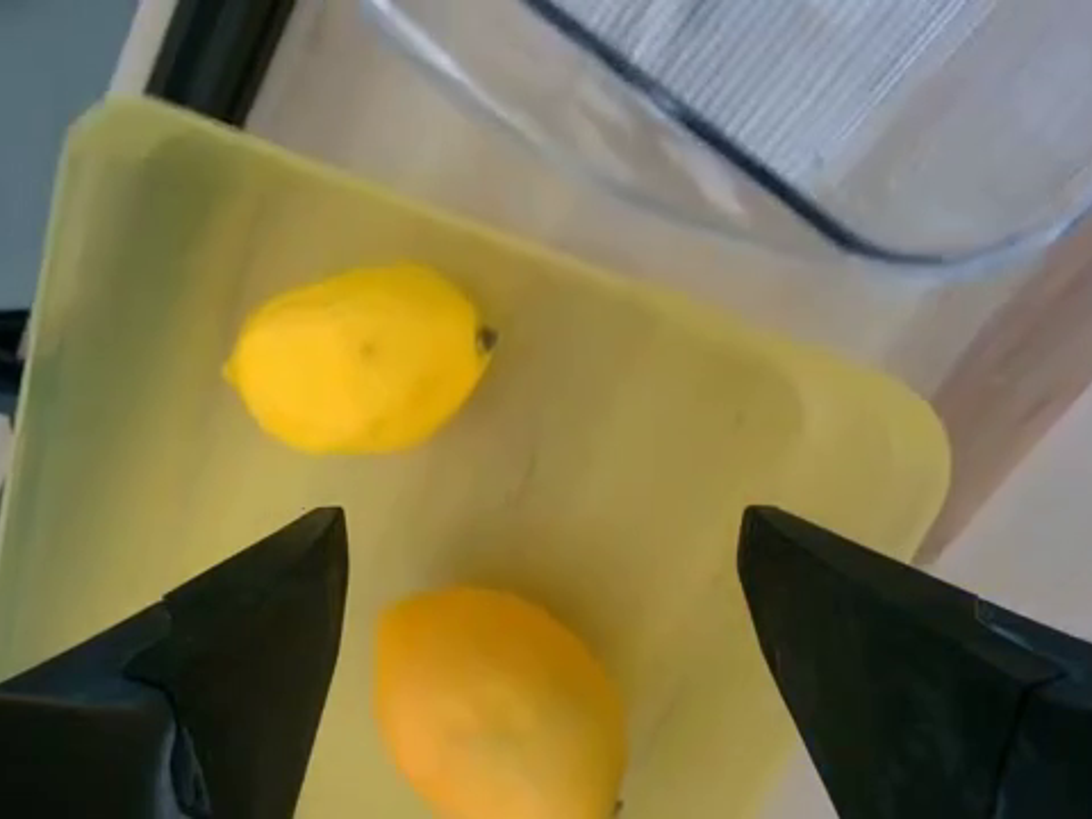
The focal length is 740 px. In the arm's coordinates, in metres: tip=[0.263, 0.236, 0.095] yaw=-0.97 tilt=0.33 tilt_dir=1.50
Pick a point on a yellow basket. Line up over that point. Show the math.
Yellow basket: at (654, 417)
Going straight down, the gripper lands at: (609, 435)
Offset right in the image: about 0.012 m
Offset up in the image: about 0.005 m
Image right, in the arm's axes = (cos(yaw), sin(yaw)) = (cos(-0.97), sin(-0.97)) = (0.565, -0.825)
Image up, in the arm's axes = (-sin(yaw), cos(yaw)) = (0.825, 0.565)
Move = offset right * image right + offset up * image up = 0.012 * (0.565, -0.825) + 0.005 * (0.825, 0.565) = (0.011, -0.007) m
New position = tip + move = (0.263, 0.236) + (0.011, -0.007) = (0.274, 0.229) m
Distance to move = sqrt(0.011^2 + (-0.007)^2) = 0.013 m
Lined up before the move (within 0.02 m)? 0.013 < 0.02, so yes
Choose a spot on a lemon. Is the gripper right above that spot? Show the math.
Lemon: at (360, 356)
Going straight down, the gripper lands at: (609, 435)
Offset right in the image: about -0.053 m
Offset up in the image: about 0.024 m
Image right, in the arm's axes = (cos(yaw), sin(yaw)) = (cos(-0.97), sin(-0.97)) = (0.565, -0.825)
Image up, in the arm's axes = (-sin(yaw), cos(yaw)) = (0.825, 0.565)
Move = offset right * image right + offset up * image up = -0.053 * (0.565, -0.825) + 0.024 * (0.825, 0.565) = (-0.010, 0.057) m
New position = tip + move = (0.263, 0.236) + (-0.010, 0.057) = (0.253, 0.293) m
Distance to move = sqrt((-0.010)^2 + 0.057^2) = 0.058 m
Lined up (within 0.02 m)? 0.058 >= 0.02, so no
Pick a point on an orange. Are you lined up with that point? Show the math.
Orange: at (497, 697)
Going straight down, the gripper lands at: (609, 435)
Offset right in the image: about -0.022 m
Offset up in the image: about -0.058 m
Image right, in the arm's axes = (cos(yaw), sin(yaw)) = (cos(-0.97), sin(-0.97)) = (0.565, -0.825)
Image up, in the arm's axes = (-sin(yaw), cos(yaw)) = (0.825, 0.565)
Move = offset right * image right + offset up * image up = -0.022 * (0.565, -0.825) + (-0.058) * (0.825, 0.565) = (-0.060, -0.015) m
New position = tip + move = (0.263, 0.236) + (-0.060, -0.015) = (0.203, 0.221) m
Distance to move = sqrt((-0.060)^2 + (-0.015)^2) = 0.062 m
Lined up (within 0.02 m)? 0.062 >= 0.02, so no
